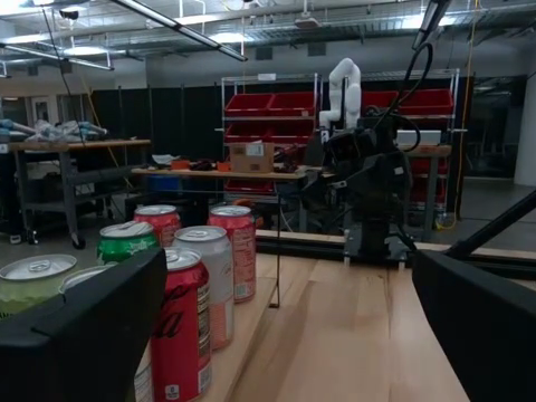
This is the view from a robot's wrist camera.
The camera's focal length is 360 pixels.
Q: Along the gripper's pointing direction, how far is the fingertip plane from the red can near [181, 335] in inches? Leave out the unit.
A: 5.3
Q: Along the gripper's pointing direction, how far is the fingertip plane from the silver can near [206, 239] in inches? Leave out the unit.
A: 9.0
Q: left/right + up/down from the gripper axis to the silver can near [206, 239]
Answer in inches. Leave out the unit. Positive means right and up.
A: -2.6, -3.9
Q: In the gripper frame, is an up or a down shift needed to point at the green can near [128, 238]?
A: down
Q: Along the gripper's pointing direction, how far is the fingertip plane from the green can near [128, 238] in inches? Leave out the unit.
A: 9.4
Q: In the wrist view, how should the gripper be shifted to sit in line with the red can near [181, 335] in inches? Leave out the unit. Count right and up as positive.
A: -2.9, -5.5
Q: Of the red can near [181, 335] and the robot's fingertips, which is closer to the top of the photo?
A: the robot's fingertips
